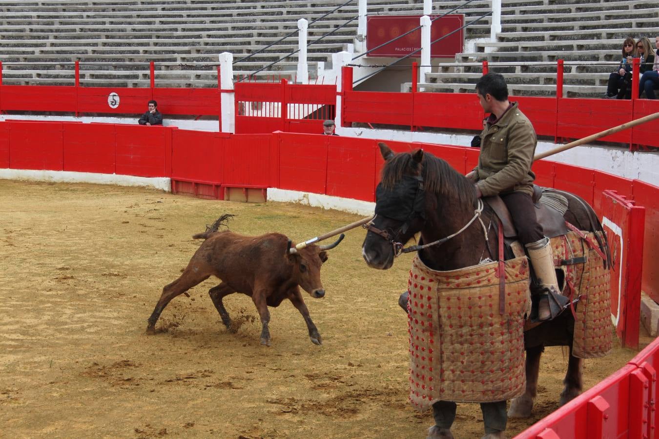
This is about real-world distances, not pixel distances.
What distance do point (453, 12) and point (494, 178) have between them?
1694 cm

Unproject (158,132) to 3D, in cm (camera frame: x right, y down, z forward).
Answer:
(-306, -156, 1554)

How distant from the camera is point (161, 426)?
4891 mm

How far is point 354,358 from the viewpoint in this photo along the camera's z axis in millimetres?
6348

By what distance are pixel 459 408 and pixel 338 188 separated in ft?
26.7

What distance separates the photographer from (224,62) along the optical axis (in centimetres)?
1839

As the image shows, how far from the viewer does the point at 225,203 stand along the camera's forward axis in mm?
13953

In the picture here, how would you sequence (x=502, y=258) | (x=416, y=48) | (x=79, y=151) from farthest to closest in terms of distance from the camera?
(x=416, y=48) → (x=79, y=151) → (x=502, y=258)

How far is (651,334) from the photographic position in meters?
6.71

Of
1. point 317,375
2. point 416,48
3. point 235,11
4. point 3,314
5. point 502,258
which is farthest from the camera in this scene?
point 235,11

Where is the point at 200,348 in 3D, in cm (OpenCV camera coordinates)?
(-97, 97, 656)

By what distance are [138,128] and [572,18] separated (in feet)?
30.4

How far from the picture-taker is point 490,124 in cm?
461

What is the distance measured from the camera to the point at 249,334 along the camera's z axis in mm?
7027

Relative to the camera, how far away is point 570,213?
16.7 ft

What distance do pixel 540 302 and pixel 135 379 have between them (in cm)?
274

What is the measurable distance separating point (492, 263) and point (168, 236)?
23.5 feet

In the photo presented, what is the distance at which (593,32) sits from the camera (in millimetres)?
16812

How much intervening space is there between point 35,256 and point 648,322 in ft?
20.5

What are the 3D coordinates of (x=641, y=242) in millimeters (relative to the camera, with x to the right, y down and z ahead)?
(2335, 174, 6516)

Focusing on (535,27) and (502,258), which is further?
(535,27)

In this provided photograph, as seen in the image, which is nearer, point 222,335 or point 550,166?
point 222,335

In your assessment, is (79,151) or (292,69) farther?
(292,69)
